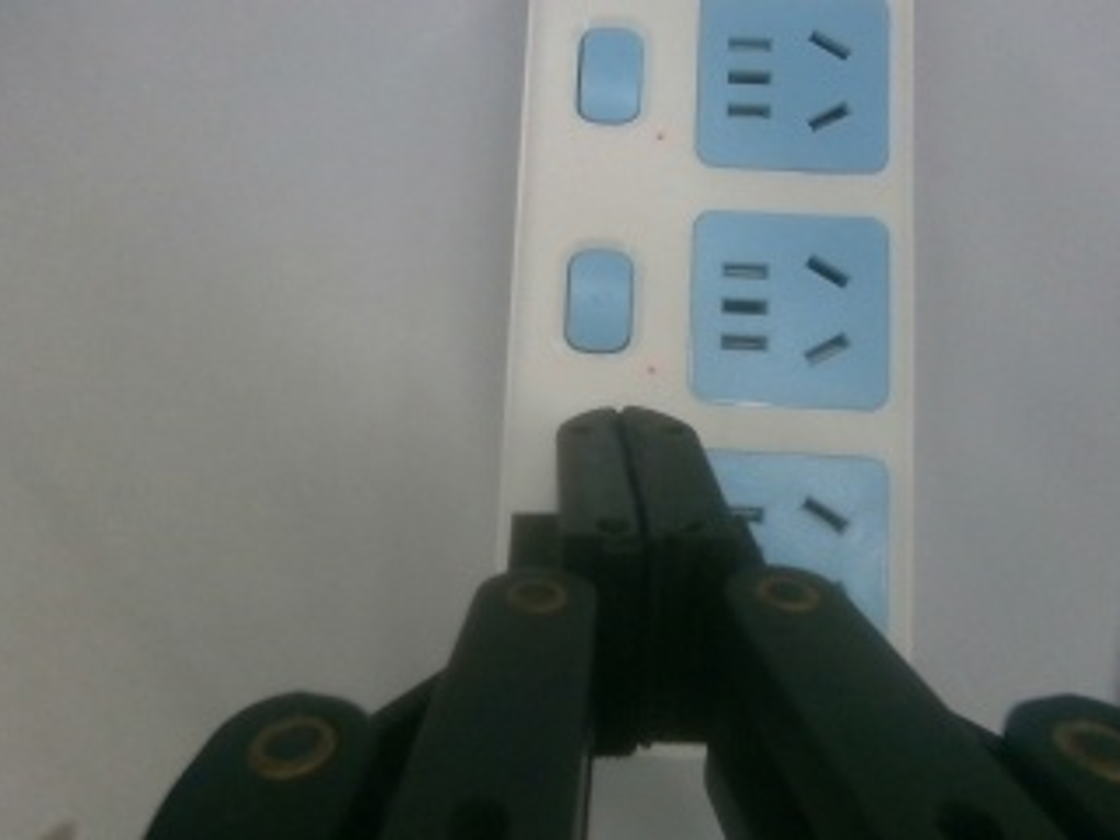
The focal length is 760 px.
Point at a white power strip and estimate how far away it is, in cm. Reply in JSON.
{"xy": [715, 278], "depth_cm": 13.4}
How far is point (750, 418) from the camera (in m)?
0.131
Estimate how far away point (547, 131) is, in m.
0.139
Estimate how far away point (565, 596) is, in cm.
7.3
